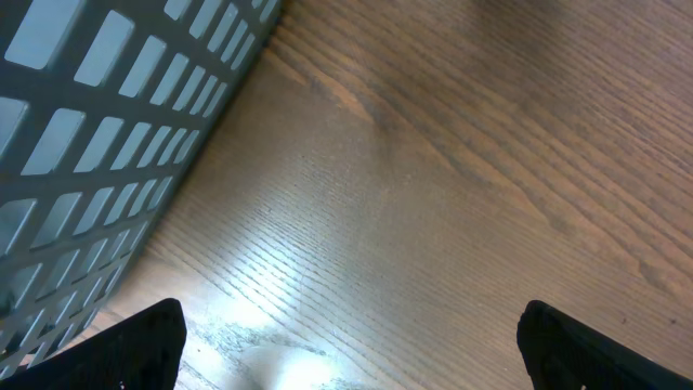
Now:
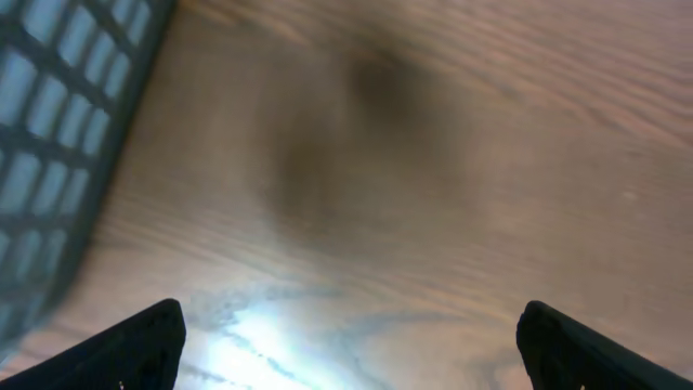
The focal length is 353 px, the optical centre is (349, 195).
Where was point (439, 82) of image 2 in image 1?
[485, 196]
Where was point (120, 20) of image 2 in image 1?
[196, 110]
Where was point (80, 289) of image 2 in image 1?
[130, 288]
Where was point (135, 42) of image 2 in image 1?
[208, 114]
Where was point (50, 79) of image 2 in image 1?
[127, 183]
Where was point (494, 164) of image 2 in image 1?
[511, 288]
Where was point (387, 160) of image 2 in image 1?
[408, 257]
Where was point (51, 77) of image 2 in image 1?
[128, 182]
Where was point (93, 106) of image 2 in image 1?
[161, 176]
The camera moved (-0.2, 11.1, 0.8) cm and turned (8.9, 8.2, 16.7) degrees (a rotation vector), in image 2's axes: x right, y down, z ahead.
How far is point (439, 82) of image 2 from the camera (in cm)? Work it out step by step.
In image 1: (485, 196)
Lens distortion: small
Corrected for the turn = (485, 196) rotated by (-8.9, -8.2, -16.7) degrees = (433, 219)
Parallax in y = 219 - 82 = 137 px
Pixels from centre = 219 - 195 = 24 px
Depth = (focal length × move down - pixels from centre × move ahead) / parallax = (353 × 11.1 - 24 × 0.8) / 137 = (3918.3 - 19.2) / 137 = 3899.1 / 137 = 28.5 cm
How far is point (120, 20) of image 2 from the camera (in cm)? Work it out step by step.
In image 1: (196, 110)
Lens distortion: small
Corrected for the turn = (196, 110) rotated by (-8.9, -8.2, -16.7) degrees = (124, 219)
Parallax in y = 219 - 20 = 199 px
Pixels from centre = 219 - 195 = 24 px
Depth = (focal length × move down - pixels from centre × move ahead) / parallax = (353 × 11.1 - 24 × 0.8) / 199 = (3918.3 - 19.2) / 199 = 3899.1 / 199 = 19.6 cm
